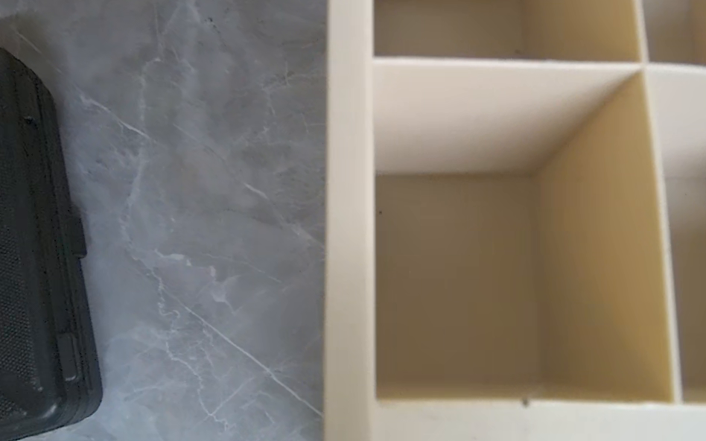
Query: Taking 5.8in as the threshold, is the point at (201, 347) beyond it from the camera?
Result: yep
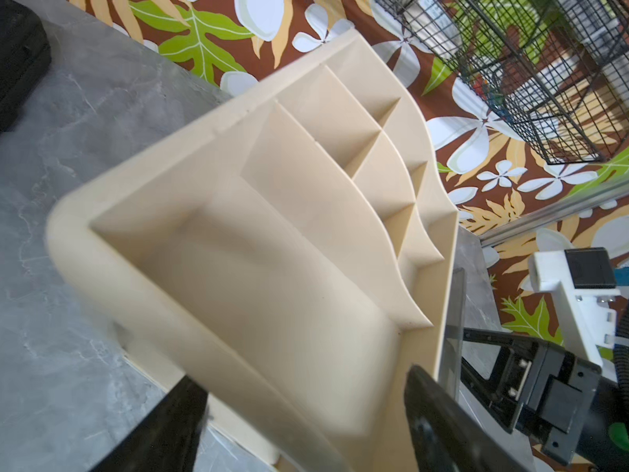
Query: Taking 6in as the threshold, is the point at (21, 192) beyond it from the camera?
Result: yep
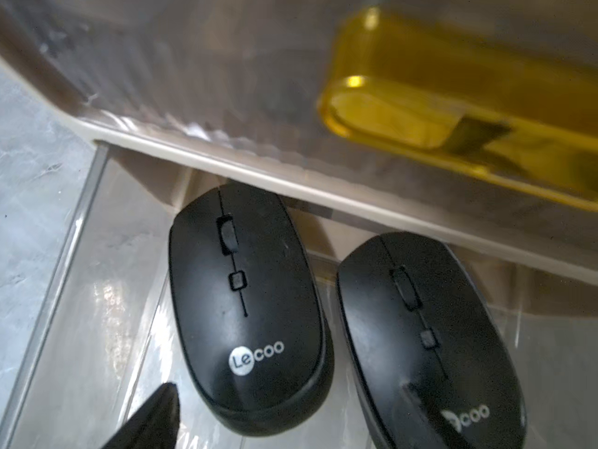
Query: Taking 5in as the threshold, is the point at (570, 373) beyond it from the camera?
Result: yep
